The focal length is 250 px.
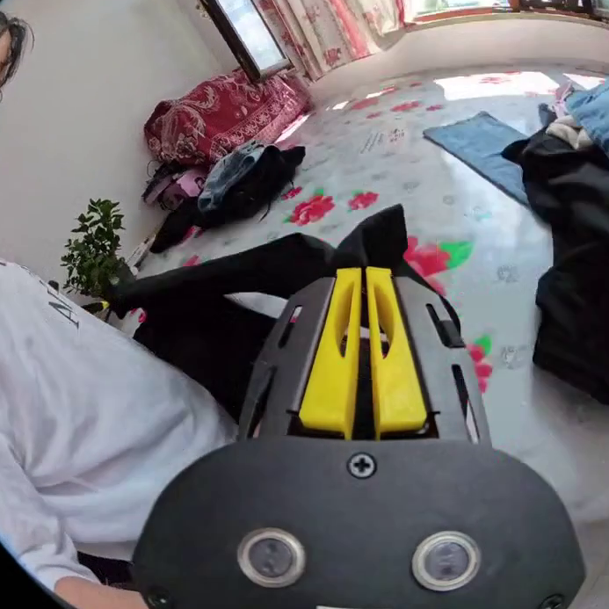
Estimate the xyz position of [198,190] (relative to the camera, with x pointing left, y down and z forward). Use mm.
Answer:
(658, -649, 1315)

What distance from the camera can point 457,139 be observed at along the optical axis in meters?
0.550

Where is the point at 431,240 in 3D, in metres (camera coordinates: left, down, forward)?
(-0.245, -0.122, 0.420)

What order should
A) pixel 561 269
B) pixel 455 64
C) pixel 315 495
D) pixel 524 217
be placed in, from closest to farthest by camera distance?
pixel 315 495, pixel 561 269, pixel 524 217, pixel 455 64

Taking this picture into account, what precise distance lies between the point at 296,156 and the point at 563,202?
0.913m

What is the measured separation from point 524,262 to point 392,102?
1.271 m

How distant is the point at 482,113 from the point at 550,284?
0.804m

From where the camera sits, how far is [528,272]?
28.2 centimetres

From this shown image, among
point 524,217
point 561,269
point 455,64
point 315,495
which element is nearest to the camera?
point 315,495

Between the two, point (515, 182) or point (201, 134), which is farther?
point (201, 134)

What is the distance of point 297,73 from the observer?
4.506ft

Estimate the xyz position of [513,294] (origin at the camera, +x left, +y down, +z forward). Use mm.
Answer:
(-314, -6, 284)

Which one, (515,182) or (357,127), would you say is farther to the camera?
(357,127)

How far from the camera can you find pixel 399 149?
670 mm

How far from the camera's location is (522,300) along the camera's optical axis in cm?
27.2

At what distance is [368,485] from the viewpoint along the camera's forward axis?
4.4cm

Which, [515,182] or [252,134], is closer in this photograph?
[515,182]

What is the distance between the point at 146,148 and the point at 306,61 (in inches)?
50.02

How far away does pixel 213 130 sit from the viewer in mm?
1204

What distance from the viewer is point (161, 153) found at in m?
1.306

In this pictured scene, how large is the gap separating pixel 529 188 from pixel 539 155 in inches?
3.19

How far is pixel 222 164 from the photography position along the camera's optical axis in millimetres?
886

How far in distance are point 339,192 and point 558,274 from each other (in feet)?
2.023
